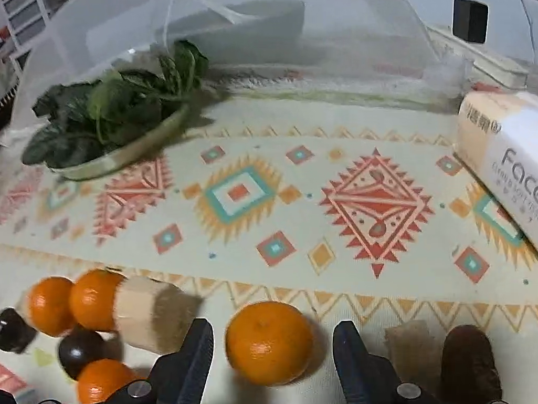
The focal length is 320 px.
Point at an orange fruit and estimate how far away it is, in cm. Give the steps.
Location: (268, 335)
Endpoints: (225, 343), (312, 343)
Apparent span = 312 - 225 = 87 px
Real span ≈ 3.4 cm
Depth = focal length * real span / apparent span = 320 * 3.4 / 87 = 12.5 cm
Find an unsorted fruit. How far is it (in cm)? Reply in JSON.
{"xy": [49, 311], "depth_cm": 14.1}
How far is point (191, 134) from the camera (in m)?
0.283
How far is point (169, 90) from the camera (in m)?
0.264
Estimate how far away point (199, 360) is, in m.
0.096
